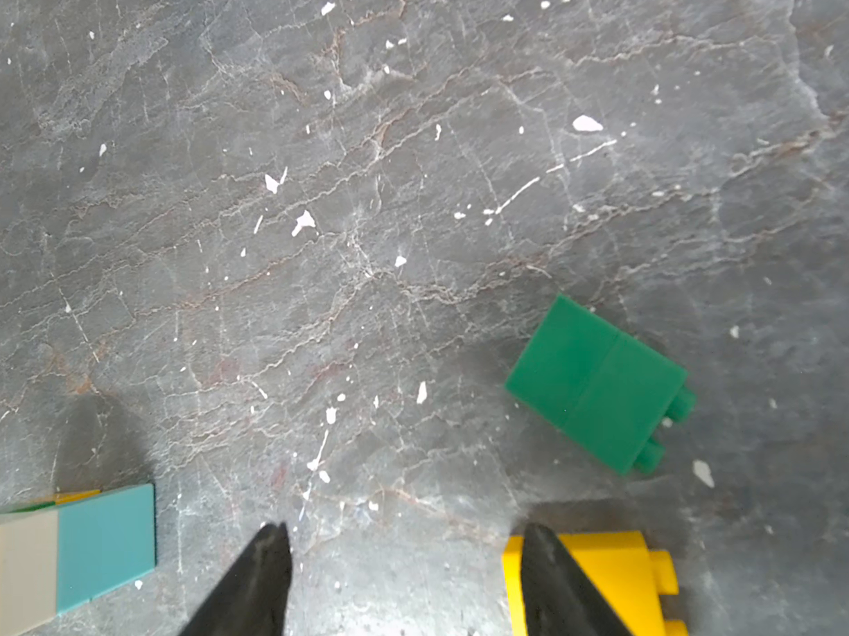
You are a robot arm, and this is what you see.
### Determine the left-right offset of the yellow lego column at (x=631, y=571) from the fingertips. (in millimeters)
Best guess: 57 millimeters to the right.

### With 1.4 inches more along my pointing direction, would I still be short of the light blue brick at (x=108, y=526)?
yes

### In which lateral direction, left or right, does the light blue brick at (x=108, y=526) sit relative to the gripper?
left

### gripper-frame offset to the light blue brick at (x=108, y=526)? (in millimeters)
The gripper should go 114 millimeters to the left, 68 millimeters down and 55 millimeters forward.

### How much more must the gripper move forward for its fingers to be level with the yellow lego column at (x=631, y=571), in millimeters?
Roughly 14 millimeters ahead of the tips.

